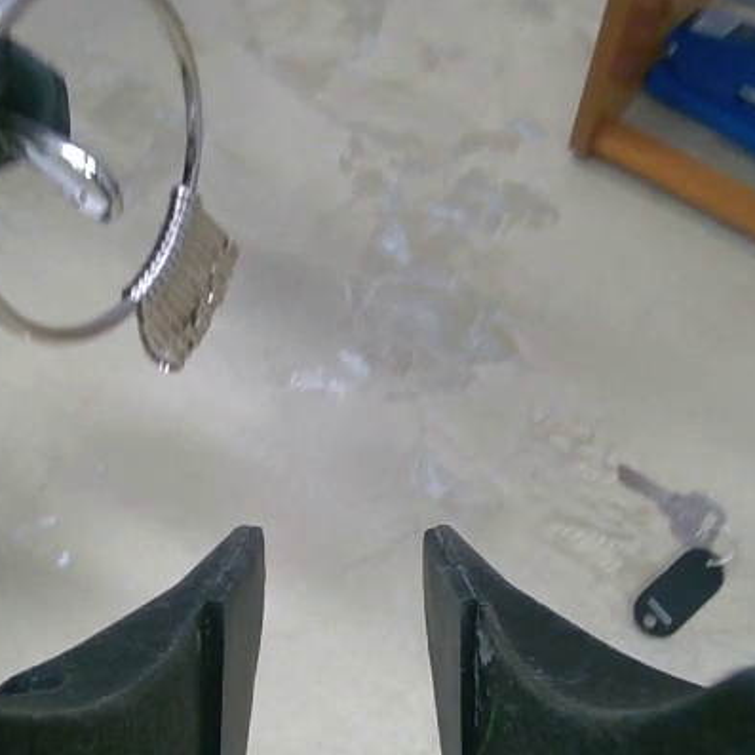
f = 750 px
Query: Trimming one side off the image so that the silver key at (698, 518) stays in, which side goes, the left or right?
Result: left
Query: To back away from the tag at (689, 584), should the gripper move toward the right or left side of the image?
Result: left
